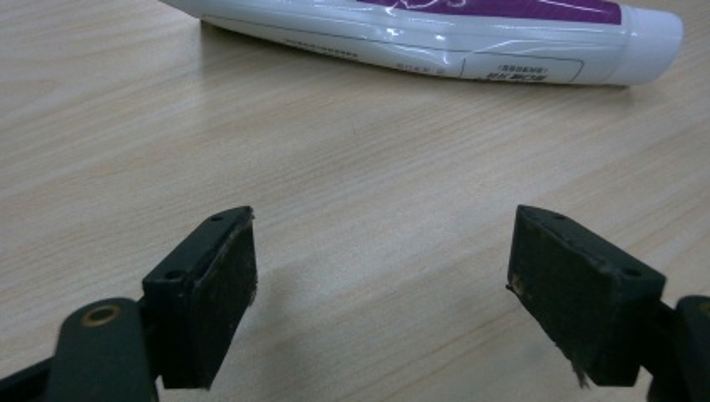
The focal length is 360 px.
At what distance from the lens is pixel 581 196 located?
133 millimetres

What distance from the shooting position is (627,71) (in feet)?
0.485

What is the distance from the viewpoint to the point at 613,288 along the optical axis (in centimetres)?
6.5

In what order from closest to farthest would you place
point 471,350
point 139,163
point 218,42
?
point 471,350 → point 139,163 → point 218,42

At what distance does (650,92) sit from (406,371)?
0.158 m

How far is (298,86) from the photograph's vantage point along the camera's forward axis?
0.511 feet

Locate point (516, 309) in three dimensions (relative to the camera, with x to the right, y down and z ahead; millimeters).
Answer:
(52, 35, 115)

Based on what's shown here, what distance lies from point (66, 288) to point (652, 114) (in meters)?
0.230

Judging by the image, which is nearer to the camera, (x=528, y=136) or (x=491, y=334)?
(x=491, y=334)

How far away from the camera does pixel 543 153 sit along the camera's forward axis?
0.464 feet

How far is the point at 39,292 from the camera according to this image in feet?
0.377

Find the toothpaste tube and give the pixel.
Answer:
[436,34]

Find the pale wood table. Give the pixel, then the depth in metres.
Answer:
(253, 151), 0.138 metres

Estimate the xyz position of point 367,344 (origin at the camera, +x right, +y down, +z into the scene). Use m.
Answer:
(0.004, 0.044, 0.110)

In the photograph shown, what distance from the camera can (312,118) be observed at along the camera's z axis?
0.147 m

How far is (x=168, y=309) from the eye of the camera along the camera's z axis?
60 mm

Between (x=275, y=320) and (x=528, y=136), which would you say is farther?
(x=528, y=136)

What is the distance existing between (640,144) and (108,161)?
20.9 centimetres
